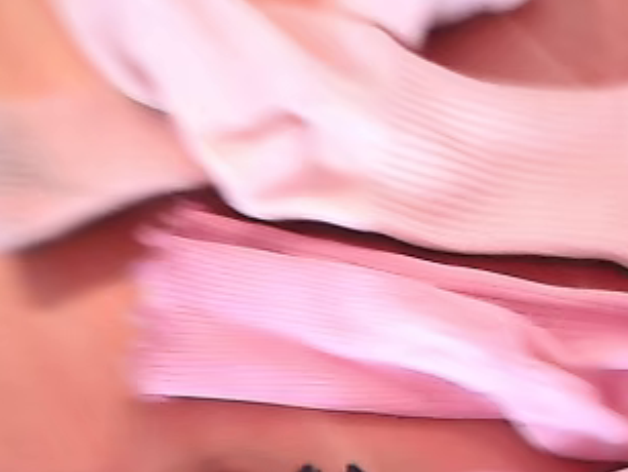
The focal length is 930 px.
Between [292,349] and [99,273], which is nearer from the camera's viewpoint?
[292,349]

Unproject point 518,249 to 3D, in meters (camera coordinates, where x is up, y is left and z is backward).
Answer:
(-0.004, -0.062, -0.283)

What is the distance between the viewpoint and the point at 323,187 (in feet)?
0.97

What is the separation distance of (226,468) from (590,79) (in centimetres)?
18.0

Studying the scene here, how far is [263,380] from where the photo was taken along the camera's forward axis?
10.96 inches

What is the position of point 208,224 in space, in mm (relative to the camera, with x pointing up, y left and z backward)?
(4, 34, -301)

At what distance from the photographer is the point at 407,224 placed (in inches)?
11.47

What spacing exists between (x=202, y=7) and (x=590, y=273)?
147mm

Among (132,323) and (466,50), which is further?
(466,50)

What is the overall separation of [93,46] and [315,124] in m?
0.08

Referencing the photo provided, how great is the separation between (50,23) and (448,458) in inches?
9.01

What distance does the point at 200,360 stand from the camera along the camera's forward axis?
0.28 meters

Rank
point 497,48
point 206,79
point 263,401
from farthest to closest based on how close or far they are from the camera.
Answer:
point 497,48 → point 206,79 → point 263,401

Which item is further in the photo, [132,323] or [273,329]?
[132,323]

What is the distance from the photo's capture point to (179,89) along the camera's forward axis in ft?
0.99

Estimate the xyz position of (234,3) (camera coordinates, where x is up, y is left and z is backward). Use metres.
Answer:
(0.073, 0.025, -0.297)

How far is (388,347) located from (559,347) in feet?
0.16

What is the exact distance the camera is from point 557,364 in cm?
25.4

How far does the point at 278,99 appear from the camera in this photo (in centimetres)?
29.8

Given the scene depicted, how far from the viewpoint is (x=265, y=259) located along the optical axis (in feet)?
0.95

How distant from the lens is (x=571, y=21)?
0.34 meters

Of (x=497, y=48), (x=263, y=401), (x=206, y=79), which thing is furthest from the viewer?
(x=497, y=48)

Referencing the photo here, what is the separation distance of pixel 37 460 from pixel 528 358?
153mm
